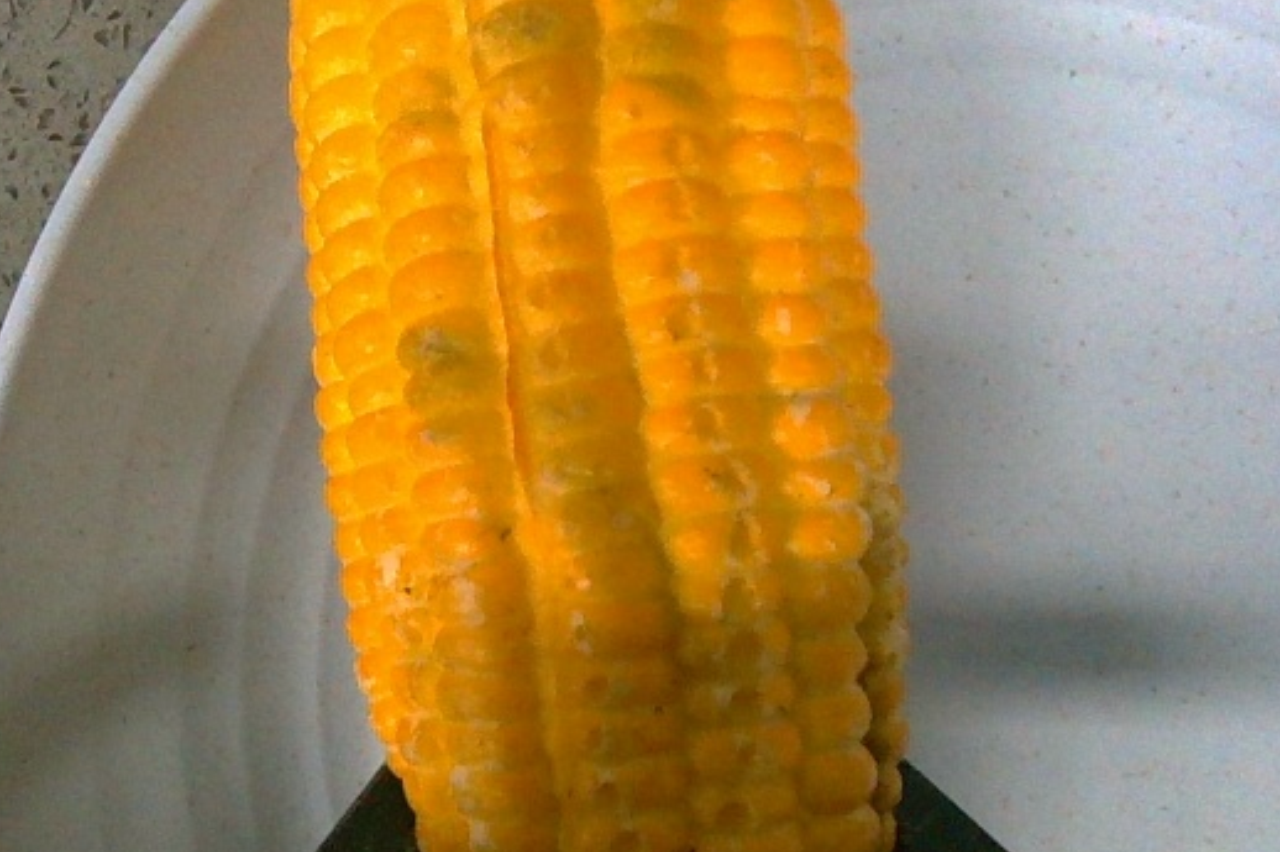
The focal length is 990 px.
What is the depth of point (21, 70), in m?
0.123
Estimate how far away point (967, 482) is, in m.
0.113
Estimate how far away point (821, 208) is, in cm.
7.1
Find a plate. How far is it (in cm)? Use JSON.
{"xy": [1100, 87], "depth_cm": 11.3}
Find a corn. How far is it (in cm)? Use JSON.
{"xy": [611, 455], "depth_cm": 6.7}
